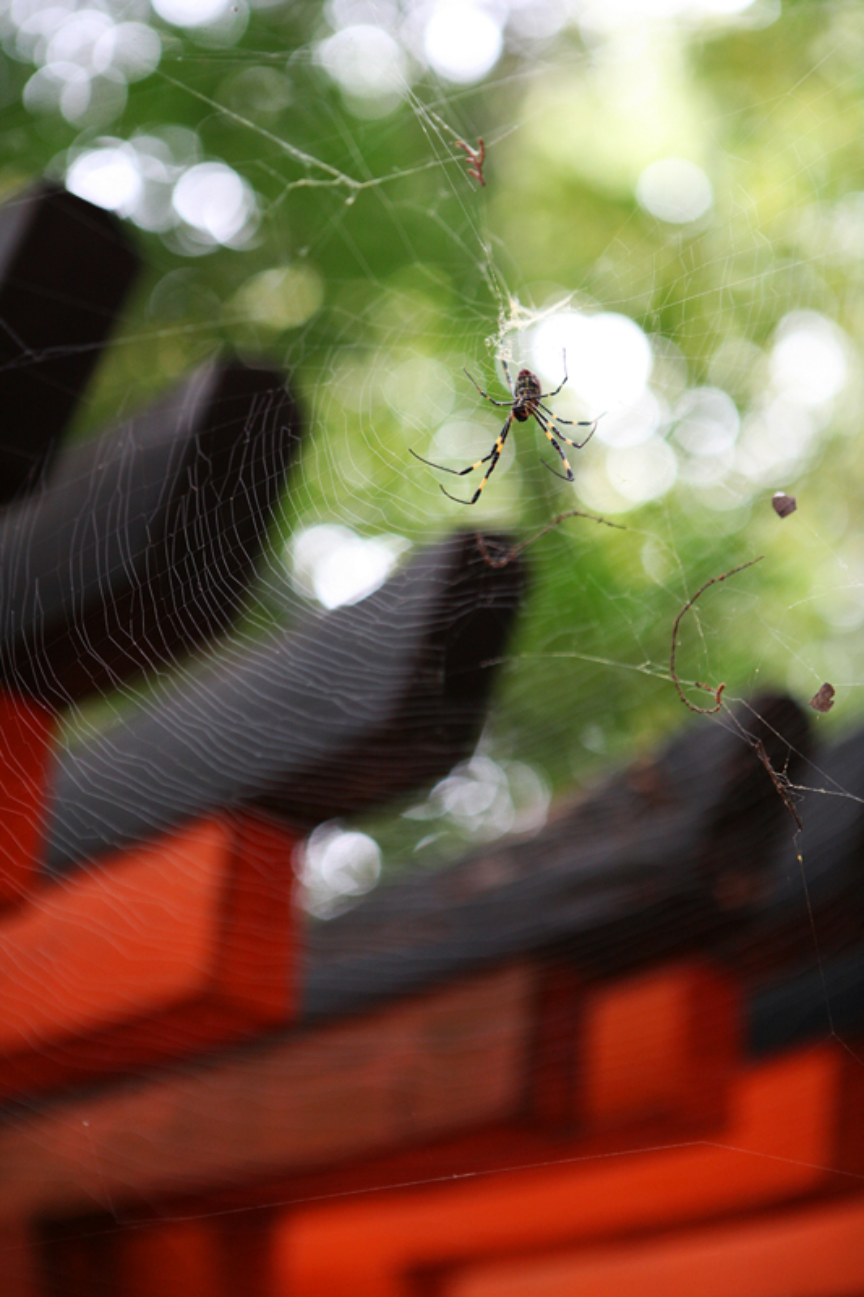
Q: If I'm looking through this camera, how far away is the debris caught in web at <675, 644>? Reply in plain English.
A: Roughly 18.0 inches from the viewpoint.
